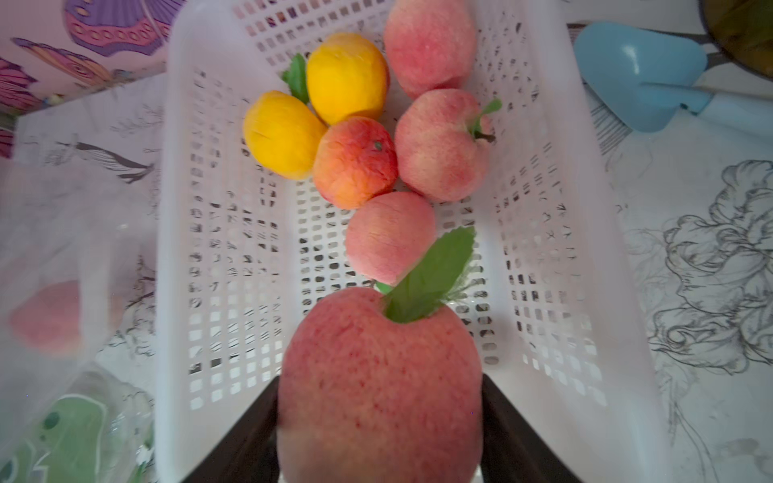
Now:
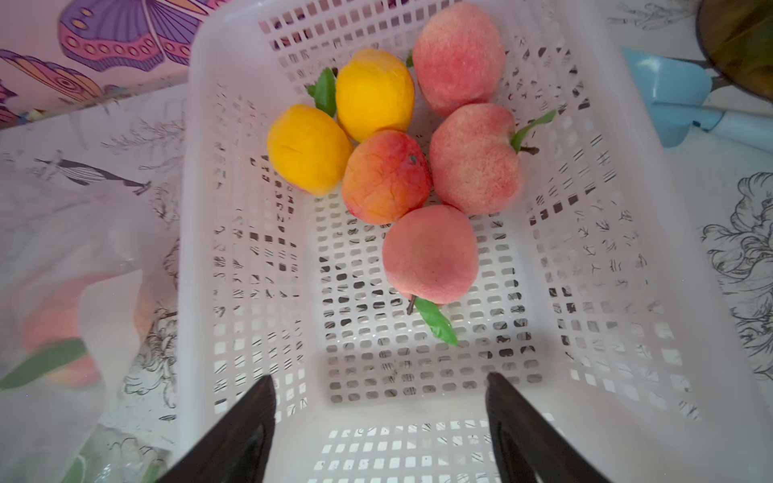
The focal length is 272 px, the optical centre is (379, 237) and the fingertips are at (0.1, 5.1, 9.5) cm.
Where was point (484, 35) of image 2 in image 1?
[448, 16]
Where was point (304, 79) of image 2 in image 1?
[284, 64]
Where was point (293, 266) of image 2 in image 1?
[273, 246]
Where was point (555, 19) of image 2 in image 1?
out of view
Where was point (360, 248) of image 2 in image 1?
[337, 231]
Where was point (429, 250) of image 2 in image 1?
[381, 236]
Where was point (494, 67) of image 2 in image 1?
[461, 49]
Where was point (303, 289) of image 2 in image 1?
[283, 268]
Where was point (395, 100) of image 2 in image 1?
[362, 85]
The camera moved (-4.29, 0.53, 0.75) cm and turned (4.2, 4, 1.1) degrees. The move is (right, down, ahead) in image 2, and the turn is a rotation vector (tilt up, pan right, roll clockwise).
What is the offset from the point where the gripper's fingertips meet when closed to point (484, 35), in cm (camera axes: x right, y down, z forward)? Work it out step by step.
In image 1: (448, 16)
Lens distortion: small
With the camera's turn undone = (448, 16) rotated by (-4.2, -4, -1.1) degrees = (421, 49)
Disparity in x = 421 − 484 = -63 px
Pixels from centre = 421 − 379 = 42 px
Depth = (focal length × move right − pixels from centre × move ahead) ÷ disparity = (272 × (-4.29) − 42 × 0.75) ÷ (-63) = (-1166.88 − 31.5) ÷ (-63) = -1198.38 ÷ (-63) = 19.0 cm
Right of the camera ≈ 7.3 cm
Down from the camera ≈ -13.2 cm
Offset = (right, down, depth) − fingertips = (7.3, -13.2, 19.0) − (0.1, 5.1, 9.5) = (7.2, -18.3, 9.5) cm
Between the fingers? no
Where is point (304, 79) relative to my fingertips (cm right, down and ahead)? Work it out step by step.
In image 1: (284, 64)
Lens distortion: small
With the camera's turn undone = (284, 64) rotated by (-4.2, -4, -1.1) degrees = (264, 89)
Disparity in x = 264 − 304 = -40 px
Pixels from centre = 264 − 379 = -115 px
Depth = (focal length × move right − pixels from centre × move ahead) ÷ disparity = (272 × (-4.29) − (-115) × 0.75) ÷ (-40) = (-1166.88 − (-86.25)) ÷ (-40) = -1080.63 ÷ (-40) = 27.0 cm
Right of the camera ≈ -7.4 cm
Down from the camera ≈ -14.6 cm
Offset = (right, down, depth) − fingertips = (-7.4, -14.6, 27.0) − (0.1, 5.1, 9.5) = (-7.5, -19.7, 17.5) cm
Between the fingers? no
